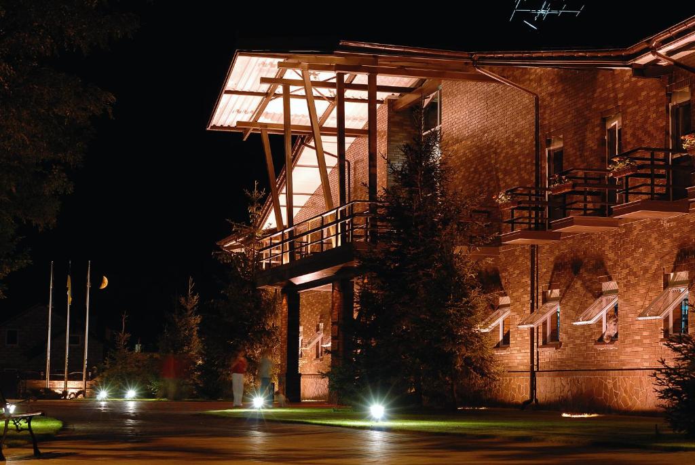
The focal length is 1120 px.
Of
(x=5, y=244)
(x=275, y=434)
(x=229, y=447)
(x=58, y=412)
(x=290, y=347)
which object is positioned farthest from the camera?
(x=290, y=347)

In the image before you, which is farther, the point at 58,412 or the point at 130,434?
the point at 58,412

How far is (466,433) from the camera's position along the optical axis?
1712 centimetres

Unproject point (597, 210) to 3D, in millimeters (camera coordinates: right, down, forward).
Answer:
(5419, -485, 24344)

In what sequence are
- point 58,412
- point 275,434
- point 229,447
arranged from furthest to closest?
point 58,412
point 275,434
point 229,447

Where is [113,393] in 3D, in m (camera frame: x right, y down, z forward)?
(-12.02, 8.25, 57.59)

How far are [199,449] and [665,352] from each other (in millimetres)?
11962

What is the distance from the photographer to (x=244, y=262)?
140 ft

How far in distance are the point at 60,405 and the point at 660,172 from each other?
21.0 m

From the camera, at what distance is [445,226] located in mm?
25094

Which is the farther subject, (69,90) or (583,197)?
(583,197)

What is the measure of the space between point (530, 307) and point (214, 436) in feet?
41.6

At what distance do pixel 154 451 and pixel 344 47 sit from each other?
16.5 m

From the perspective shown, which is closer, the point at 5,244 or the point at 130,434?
the point at 130,434

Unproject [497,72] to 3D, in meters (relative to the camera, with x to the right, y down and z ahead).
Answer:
(3.99, -4.27, 29.95)

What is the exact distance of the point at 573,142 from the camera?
88.6 feet

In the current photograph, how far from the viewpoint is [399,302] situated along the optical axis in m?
24.7

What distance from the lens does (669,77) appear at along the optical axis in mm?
23578

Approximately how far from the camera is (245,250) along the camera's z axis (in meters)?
44.0

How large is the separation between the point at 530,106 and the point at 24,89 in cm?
1409

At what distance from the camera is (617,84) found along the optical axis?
2538 centimetres

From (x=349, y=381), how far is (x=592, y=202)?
667 centimetres

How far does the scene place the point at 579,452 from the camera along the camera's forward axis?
1352 centimetres
